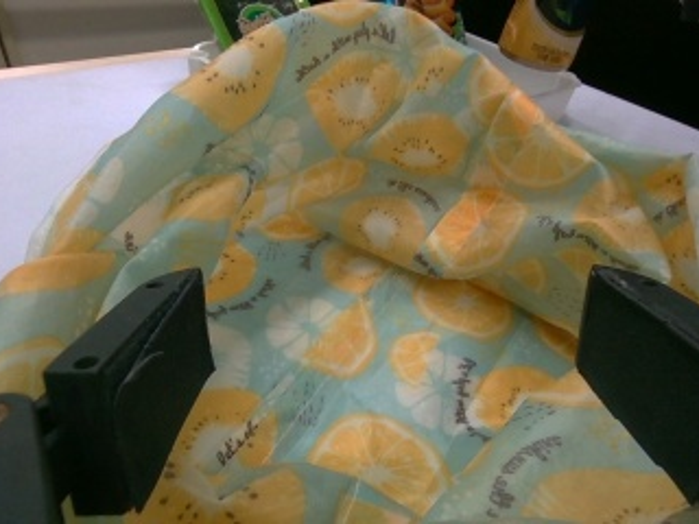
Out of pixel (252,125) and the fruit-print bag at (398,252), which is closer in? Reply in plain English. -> The nearer one is pixel (252,125).
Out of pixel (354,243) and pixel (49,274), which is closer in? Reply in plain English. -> The nearer one is pixel (49,274).
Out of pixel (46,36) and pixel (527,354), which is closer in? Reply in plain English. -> The nearer one is pixel (527,354).
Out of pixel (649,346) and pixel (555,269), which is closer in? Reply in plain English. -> The nearer one is pixel (649,346).
